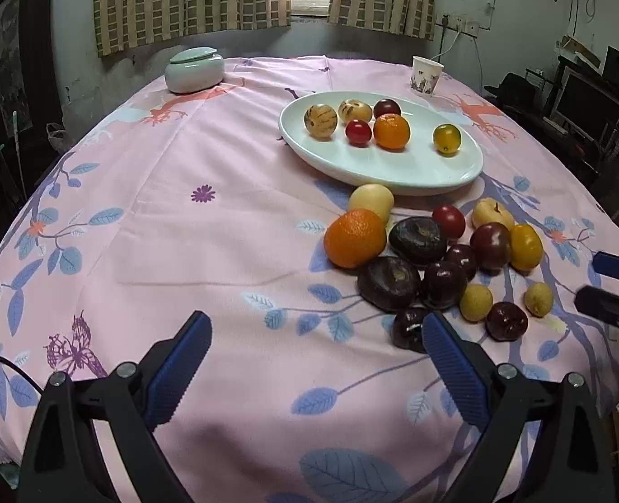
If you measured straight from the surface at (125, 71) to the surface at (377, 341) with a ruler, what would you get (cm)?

152.4

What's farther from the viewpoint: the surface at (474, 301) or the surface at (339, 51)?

surface at (339, 51)

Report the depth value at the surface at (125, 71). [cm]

92.0

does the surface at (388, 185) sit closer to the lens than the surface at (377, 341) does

No.

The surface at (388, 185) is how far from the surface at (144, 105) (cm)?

51.2

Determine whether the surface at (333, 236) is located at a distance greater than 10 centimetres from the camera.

Yes.

